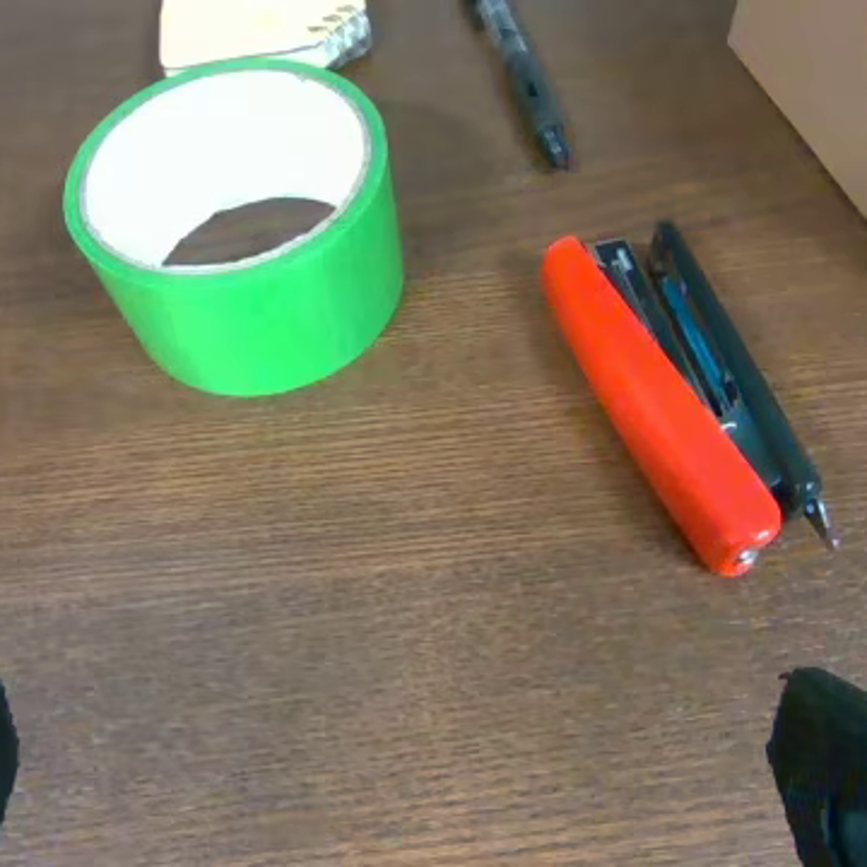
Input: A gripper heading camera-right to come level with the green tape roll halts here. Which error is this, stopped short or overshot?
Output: overshot
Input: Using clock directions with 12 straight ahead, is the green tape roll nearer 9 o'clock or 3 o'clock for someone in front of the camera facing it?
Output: 3 o'clock
